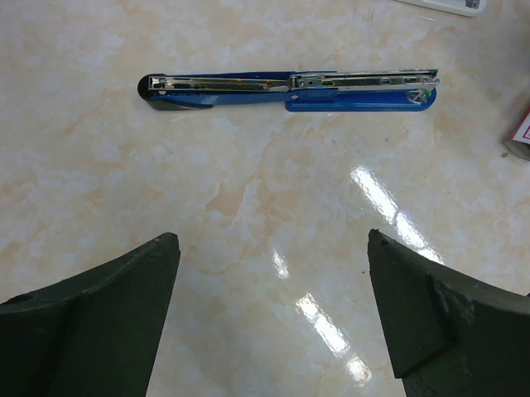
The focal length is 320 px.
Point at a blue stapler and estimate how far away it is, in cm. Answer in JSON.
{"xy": [398, 90], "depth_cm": 31.2}
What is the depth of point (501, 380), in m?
0.064
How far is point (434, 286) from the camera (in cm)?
8.5
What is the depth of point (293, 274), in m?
0.297
